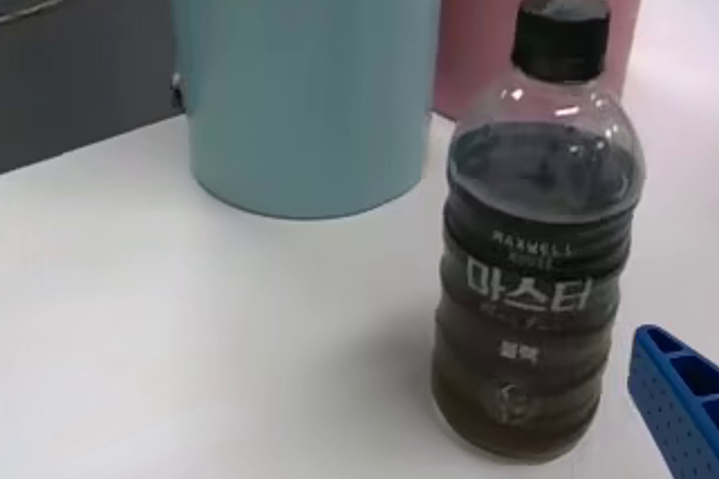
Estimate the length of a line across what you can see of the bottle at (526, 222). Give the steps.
Actual size ≈ 6.7 cm
Opposite edges: (444, 206), (630, 244)
Size in the image = √((630 - 444)² + (244 - 206)²) = 190 px
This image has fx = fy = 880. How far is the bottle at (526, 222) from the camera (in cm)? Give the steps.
Distance = focal length · actual size / size in the image = 880 · 6.7 / 190 = 31.0 cm
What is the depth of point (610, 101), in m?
0.300
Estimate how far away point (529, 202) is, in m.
0.292
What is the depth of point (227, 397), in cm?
38.0
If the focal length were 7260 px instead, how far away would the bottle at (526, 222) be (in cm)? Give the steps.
Distance = focal length · actual size / size in the image = 7260 · 6.7 / 190 = 256.0 cm
